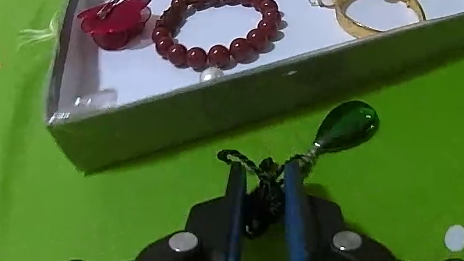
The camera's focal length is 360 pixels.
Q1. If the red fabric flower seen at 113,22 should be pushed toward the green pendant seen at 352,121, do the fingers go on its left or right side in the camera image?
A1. left

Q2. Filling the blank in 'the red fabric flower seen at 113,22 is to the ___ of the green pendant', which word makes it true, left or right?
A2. left

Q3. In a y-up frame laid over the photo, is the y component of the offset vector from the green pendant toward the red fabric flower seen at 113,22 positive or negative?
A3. positive

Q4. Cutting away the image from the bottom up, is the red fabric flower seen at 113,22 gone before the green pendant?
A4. no

